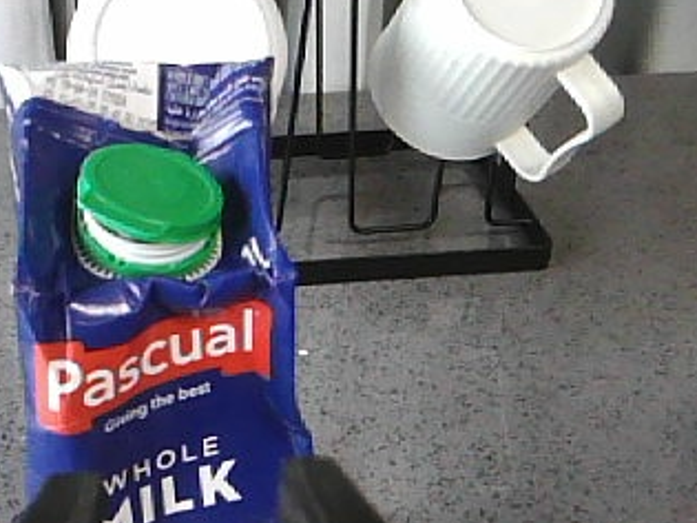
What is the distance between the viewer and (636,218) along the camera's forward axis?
59.0 centimetres

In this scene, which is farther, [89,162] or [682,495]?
[682,495]

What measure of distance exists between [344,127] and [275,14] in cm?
21.8

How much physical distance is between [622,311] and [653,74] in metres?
0.284

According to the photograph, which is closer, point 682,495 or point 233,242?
point 233,242

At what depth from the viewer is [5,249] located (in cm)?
52.3

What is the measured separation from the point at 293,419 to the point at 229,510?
0.083 ft

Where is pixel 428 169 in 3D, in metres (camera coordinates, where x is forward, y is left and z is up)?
(0.611, -0.044, 0.051)

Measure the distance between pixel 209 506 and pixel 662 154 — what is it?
47.7cm

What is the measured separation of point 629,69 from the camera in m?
0.763

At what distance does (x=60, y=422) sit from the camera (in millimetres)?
210

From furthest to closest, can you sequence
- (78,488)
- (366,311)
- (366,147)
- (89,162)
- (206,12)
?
(366,147) > (366,311) > (206,12) > (89,162) > (78,488)

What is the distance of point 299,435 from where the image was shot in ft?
0.793

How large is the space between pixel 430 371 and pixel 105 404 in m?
0.273

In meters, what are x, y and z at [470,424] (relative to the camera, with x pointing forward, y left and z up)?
(0.446, -0.048, -0.065)

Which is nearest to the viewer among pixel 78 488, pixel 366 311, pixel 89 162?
pixel 78 488

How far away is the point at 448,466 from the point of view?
425 mm

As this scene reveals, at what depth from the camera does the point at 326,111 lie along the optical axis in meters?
0.646

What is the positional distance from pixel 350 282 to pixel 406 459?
117mm

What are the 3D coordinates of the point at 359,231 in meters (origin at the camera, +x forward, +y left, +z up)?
(0.547, -0.005, 0.015)

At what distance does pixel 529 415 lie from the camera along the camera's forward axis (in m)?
0.453

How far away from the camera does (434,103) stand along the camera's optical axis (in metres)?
0.478

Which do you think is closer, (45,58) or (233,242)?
(233,242)
